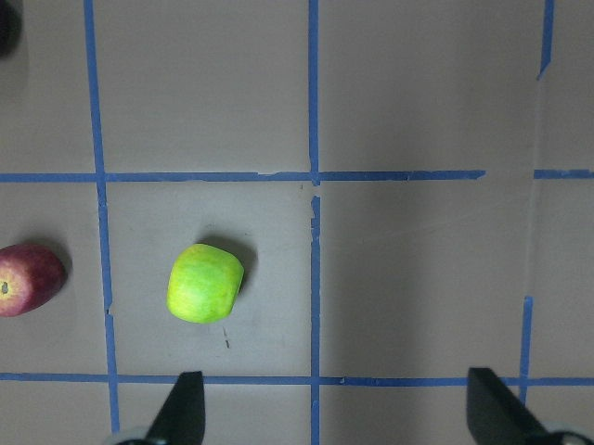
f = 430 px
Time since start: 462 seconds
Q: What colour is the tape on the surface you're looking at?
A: The tape is blue.
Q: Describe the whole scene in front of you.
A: I'm looking down at a grey surface divided into squares by strips of blue tape, some of which have gaps. A bright green rounded item sits in one square, and a dark red one is at the left edge. Part of a dark object shows in the top left corner, and my dark gripper fingers are at the bottom.
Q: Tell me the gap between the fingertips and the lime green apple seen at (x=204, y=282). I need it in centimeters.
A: 27.4
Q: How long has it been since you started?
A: 462 seconds
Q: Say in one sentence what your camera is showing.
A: A grey surface marked with a grid of blue tape, with a bright green rounded item and a dark red rounded item on it.
